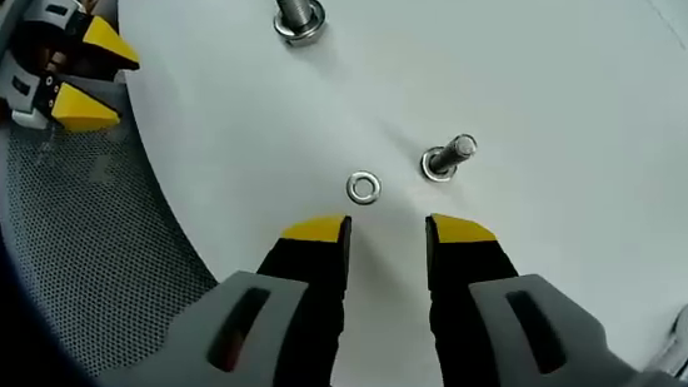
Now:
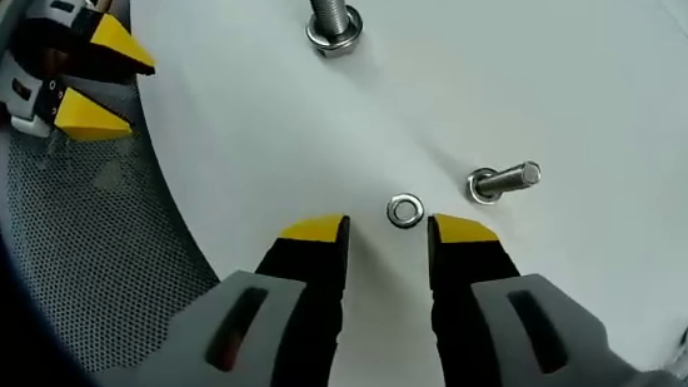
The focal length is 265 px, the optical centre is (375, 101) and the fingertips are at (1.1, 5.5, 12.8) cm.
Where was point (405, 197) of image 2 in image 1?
[363, 174]
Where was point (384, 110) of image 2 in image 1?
[345, 95]
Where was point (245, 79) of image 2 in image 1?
[222, 71]
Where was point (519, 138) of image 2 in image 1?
[487, 123]
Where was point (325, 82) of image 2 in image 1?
[293, 72]
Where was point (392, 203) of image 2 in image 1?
[350, 180]
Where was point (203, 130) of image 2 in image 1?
[186, 121]
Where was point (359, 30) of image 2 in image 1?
[321, 21]
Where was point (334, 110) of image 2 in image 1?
[300, 96]
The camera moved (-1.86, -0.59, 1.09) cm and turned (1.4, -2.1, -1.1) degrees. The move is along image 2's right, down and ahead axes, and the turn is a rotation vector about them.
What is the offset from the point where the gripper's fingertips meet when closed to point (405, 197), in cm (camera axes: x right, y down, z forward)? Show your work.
Same point in image 1: (363, 174)
Lens distortion: too large to triangulate
Depth ≈ 13.6 cm
Right of the camera ≈ 1.6 cm
Down from the camera ≈ 5.2 cm
Offset = (right, down, depth) − fingertips = (1.6, 5.2, 13.6) − (1.1, 5.5, 12.8) = (0.5, -0.3, 0.8) cm
Between the fingers? maybe
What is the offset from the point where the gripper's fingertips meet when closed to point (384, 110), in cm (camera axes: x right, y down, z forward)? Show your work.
Same point in image 1: (345, 95)
Lens distortion: small
Without the rotation = (345, 95) rotated by (-1.4, 2.1, 1.1) degrees = (355, 101)
Shift in x = 355 − 384 = -29 px
Pixels from centre = 355 − 375 = -20 px
Depth = (focal length × move right − pixels from centre × move ahead) / shift = (265 × (-1.86) − (-20) × 1.09) / (-29) = (-492.9 − (-21.8)) / (-29) = -471.1 / (-29) = 16.2 cm
Right of the camera = (x − centre x) × depth / focal length = (384 − 375) × 16.2 / 265 = 0.6 cm
Down from the camera = (y − centre y) × depth / focal length = (110 − 101) × 16.2 / 265 = 0.6 cm
Offset = (right, down, depth) − fingertips = (0.6, 0.6, 16.2) − (1.1, 5.5, 12.8) = (-0.5, -4.9, 3.4) cm
Between the fingers? no
